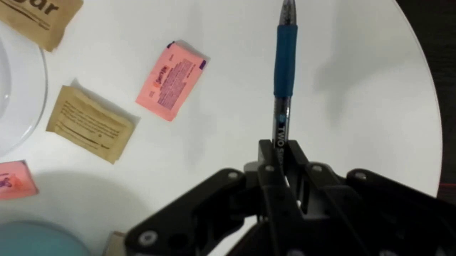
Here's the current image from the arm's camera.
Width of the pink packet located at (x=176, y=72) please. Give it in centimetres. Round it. Looks like 3 centimetres.
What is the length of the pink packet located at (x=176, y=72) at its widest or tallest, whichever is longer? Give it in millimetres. Roughly 59 millimetres at its longest.
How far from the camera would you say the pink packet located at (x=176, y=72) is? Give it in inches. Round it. About 8 inches from the camera.
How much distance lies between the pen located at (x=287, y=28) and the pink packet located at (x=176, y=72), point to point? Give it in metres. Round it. Estimated: 0.10 metres.
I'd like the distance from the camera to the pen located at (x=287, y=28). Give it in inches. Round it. About 6 inches from the camera.
